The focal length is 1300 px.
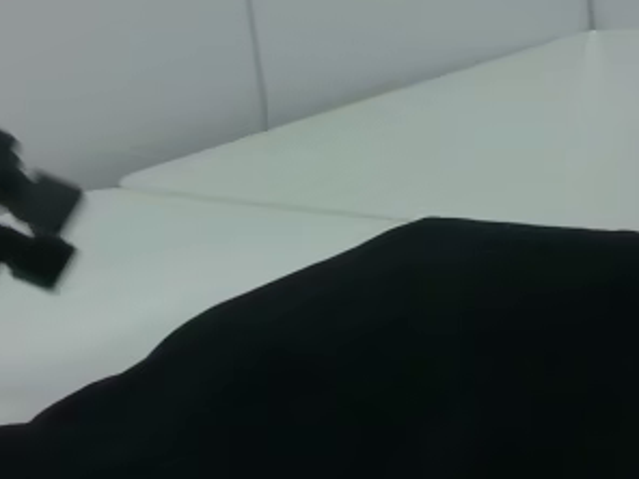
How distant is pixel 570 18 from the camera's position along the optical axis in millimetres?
1258

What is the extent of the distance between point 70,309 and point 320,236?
0.474 ft

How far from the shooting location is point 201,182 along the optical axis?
34.71 inches

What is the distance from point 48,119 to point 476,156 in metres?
0.317

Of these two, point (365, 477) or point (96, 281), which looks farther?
point (96, 281)

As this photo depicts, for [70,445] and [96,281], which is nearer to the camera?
[70,445]

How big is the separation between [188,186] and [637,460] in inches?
21.27

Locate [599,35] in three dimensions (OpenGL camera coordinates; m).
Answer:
(0.264, 0.193, -1.240)

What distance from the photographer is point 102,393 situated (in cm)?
48.2

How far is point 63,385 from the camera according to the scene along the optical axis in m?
0.532

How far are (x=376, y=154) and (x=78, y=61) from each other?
0.770 feet

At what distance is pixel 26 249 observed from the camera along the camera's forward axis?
0.522m

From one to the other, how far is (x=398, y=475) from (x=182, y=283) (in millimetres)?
277

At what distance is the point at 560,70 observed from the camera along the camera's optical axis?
1098 mm

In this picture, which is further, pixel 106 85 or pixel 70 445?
pixel 106 85

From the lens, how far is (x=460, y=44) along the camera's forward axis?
1.184 meters

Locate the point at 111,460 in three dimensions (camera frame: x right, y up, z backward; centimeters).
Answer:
(-6.8, -7.2, -42.8)

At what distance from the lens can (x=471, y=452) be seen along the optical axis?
39.7 centimetres

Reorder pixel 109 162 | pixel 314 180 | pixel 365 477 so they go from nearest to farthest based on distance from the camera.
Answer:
pixel 365 477
pixel 314 180
pixel 109 162

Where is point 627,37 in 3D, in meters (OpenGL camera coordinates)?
(0.281, 0.185, -1.202)

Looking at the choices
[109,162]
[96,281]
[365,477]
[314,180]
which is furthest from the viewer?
[109,162]

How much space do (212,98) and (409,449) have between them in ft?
2.166

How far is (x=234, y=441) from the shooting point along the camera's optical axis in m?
0.428
